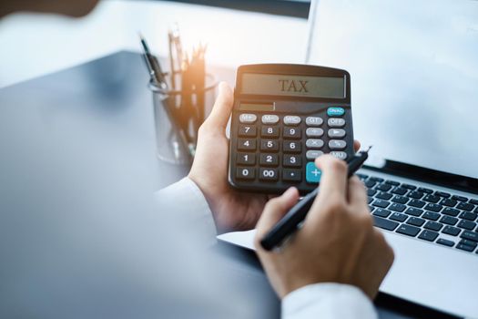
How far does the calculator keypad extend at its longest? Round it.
roughly 12 cm
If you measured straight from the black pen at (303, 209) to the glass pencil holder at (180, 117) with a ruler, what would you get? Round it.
roughly 35 cm
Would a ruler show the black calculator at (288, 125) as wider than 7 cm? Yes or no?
yes
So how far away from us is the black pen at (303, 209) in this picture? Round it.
roughly 62 cm
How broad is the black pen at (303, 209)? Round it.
roughly 1 cm
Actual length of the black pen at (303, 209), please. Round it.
roughly 12 cm
